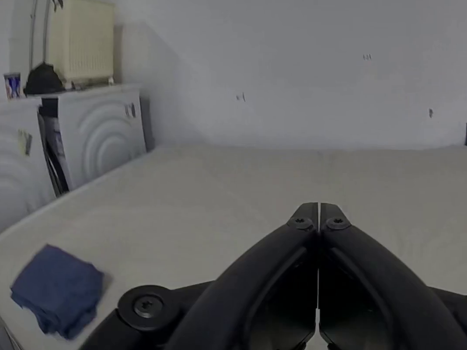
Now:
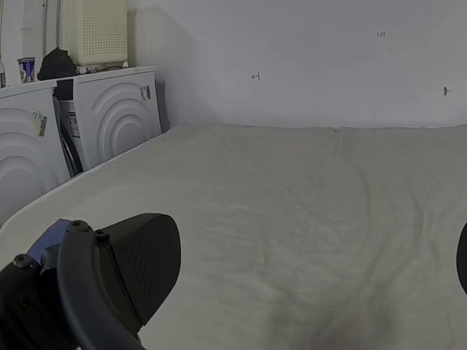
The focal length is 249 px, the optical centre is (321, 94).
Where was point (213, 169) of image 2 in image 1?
[196, 195]
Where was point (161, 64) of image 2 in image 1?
[146, 81]
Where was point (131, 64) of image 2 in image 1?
[117, 80]
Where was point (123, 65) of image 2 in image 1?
[109, 81]
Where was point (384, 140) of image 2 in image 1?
[368, 164]
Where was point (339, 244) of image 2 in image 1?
hidden
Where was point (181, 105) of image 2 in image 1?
[166, 124]
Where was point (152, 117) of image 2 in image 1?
[137, 135]
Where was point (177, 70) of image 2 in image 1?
[163, 88]
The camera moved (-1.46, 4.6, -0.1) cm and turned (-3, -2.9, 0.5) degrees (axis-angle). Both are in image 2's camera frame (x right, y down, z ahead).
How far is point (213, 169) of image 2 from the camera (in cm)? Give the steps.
In image 1: (196, 195)
Lens distortion: too large to triangulate
Estimated depth ≈ 70.8 cm
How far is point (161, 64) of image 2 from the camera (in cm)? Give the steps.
In image 1: (146, 81)
Lens distortion: too large to triangulate
Estimated depth ≈ 133.2 cm
